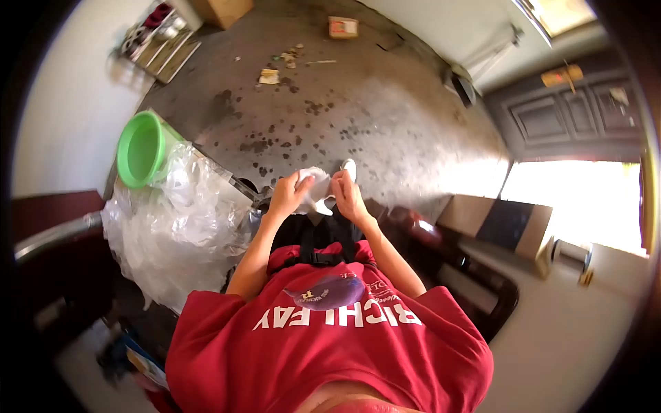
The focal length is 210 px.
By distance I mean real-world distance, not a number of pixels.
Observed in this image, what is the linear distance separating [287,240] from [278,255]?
0.326 ft

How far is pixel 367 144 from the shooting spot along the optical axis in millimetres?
1371

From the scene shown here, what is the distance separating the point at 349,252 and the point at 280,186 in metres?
0.227

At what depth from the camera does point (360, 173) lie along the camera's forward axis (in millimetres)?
1406

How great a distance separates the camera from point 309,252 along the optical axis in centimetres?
48.8

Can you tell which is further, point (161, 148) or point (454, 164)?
point (454, 164)

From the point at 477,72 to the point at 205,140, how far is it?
2.031 metres

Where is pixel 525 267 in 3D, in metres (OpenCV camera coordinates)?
(0.867, 0.292, 0.605)

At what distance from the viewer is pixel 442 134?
1.367m

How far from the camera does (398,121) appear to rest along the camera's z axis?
134.9 centimetres

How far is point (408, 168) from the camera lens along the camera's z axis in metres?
1.389

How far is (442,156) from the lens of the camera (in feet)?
4.583

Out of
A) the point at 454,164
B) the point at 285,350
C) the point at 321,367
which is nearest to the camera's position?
the point at 321,367

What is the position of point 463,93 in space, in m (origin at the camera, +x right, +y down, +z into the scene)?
(1.029, -0.848, 1.244)

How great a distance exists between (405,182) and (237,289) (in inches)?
50.56

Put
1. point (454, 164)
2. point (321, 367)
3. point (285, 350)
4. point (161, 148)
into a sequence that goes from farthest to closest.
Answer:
point (454, 164) → point (161, 148) → point (285, 350) → point (321, 367)

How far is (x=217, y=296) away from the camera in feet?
1.098

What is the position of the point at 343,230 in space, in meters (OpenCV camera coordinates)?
(0.034, 0.079, 0.604)

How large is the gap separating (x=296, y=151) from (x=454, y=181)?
1175mm

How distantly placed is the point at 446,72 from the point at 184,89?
6.562 ft

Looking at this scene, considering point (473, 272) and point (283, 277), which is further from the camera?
point (473, 272)

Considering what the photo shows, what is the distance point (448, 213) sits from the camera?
1.327 metres

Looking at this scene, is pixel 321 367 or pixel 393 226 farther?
pixel 393 226
